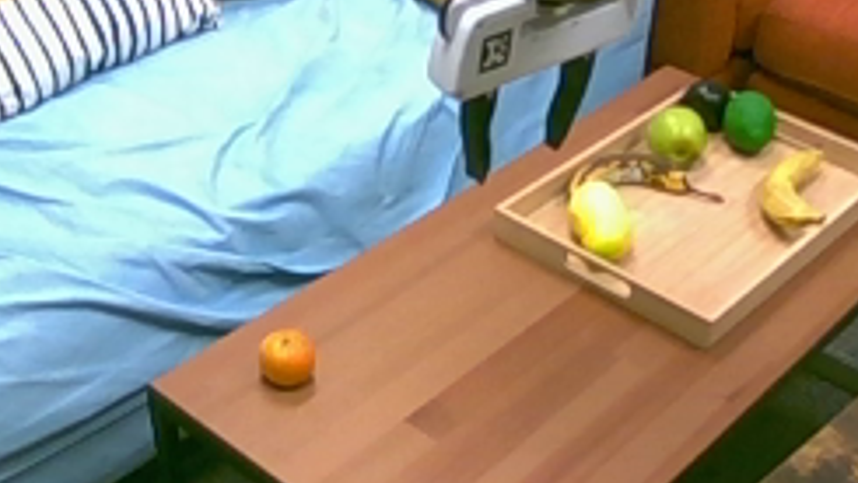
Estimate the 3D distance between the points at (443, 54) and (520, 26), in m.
0.065
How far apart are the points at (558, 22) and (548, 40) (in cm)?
1.6
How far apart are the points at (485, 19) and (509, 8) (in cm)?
2.4
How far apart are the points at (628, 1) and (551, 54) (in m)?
0.085
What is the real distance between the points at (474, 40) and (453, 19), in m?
0.022
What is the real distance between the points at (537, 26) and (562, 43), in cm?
3.6
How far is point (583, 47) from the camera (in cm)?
111.4
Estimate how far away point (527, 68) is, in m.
1.080
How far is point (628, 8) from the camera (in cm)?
112.8
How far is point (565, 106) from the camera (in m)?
1.160
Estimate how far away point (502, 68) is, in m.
1.060
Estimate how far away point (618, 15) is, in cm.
112.4
